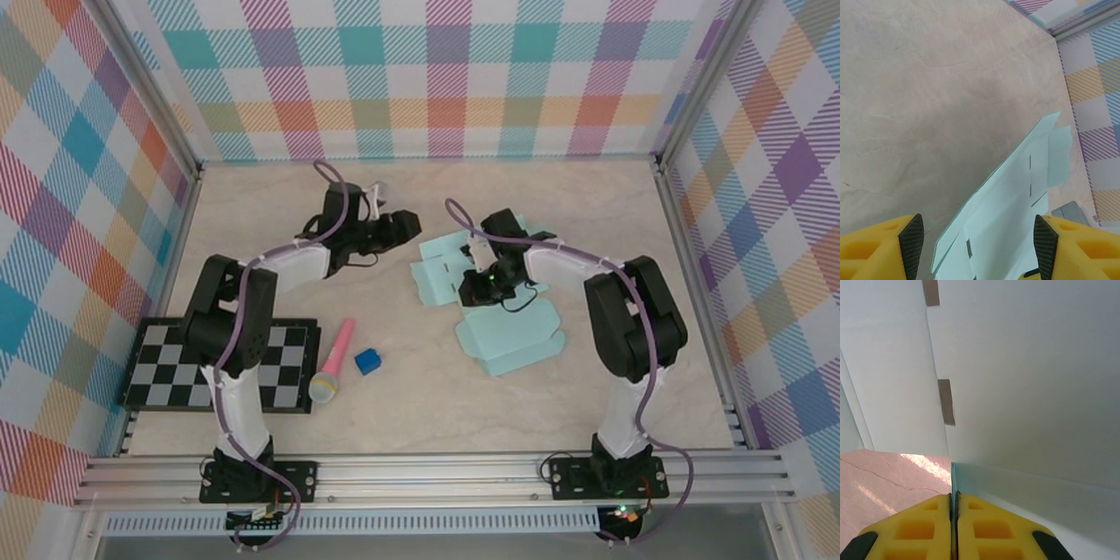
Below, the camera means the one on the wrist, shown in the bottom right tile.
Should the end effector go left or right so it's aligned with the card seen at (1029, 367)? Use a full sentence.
To reach the card seen at (1029, 367), the hand has to go right.
